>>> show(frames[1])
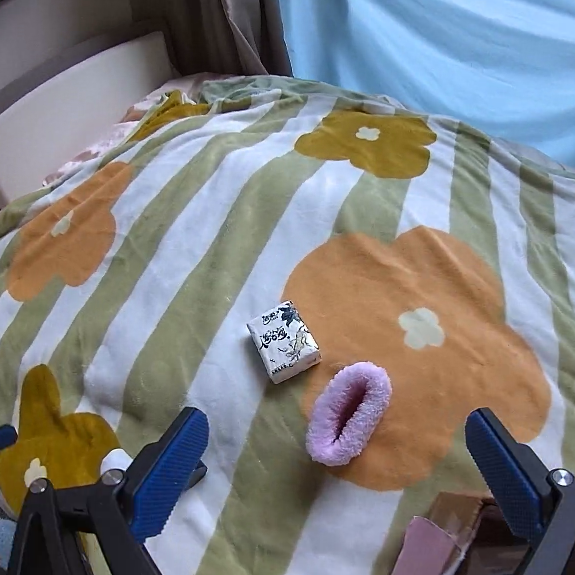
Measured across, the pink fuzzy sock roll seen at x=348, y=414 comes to 5 centimeters.
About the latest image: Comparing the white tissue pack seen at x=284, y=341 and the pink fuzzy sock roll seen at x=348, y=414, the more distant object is the white tissue pack.
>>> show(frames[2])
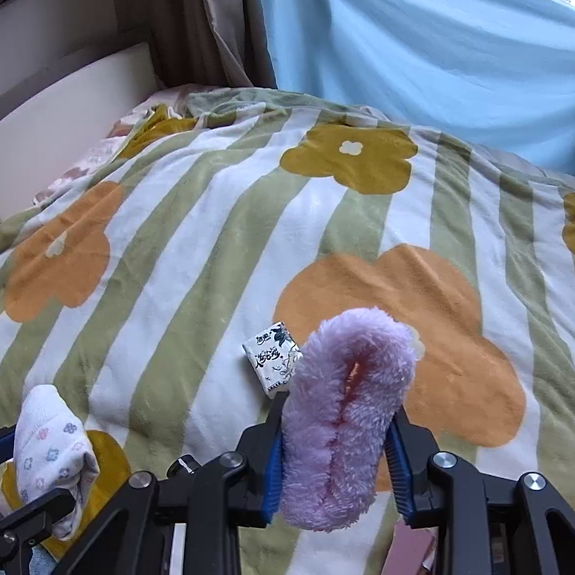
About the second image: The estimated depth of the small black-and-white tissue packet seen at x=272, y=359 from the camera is 28 centimeters.
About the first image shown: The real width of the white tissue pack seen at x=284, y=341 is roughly 5 centimeters.
